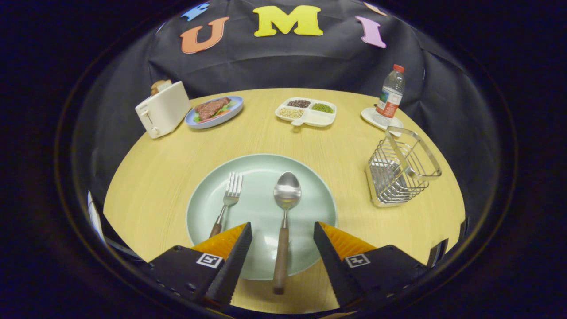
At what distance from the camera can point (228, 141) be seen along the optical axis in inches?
11.64

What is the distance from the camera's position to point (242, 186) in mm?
210

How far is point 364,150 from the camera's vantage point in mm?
278

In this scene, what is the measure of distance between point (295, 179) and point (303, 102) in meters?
0.314

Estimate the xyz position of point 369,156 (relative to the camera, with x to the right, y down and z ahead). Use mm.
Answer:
(174, -18, 267)

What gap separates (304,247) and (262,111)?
39.5 cm

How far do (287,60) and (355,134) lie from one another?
579 mm

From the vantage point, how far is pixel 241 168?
0.226m

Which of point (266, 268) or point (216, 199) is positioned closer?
point (266, 268)

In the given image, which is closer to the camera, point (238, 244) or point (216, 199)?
point (238, 244)

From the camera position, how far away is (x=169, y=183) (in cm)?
21.1

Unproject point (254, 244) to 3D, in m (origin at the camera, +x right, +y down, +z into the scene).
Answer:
(-0.043, 0.119, 0.151)

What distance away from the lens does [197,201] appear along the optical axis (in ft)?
0.559

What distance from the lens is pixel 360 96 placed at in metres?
0.532

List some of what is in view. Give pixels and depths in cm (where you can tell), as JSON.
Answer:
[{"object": "white toaster", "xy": [163, 108]}, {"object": "fork", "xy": [229, 198], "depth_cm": 19.1}, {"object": "water bottle", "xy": [390, 95]}, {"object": "wire cutlery holder", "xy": [401, 170]}, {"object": "pale green plate", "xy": [305, 199], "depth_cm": 19.4}, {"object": "spoon", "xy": [284, 212], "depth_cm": 17.8}]

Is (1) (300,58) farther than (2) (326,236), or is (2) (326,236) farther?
(1) (300,58)

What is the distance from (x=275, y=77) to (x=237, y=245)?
0.786 metres

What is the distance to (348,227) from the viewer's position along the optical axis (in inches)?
6.65
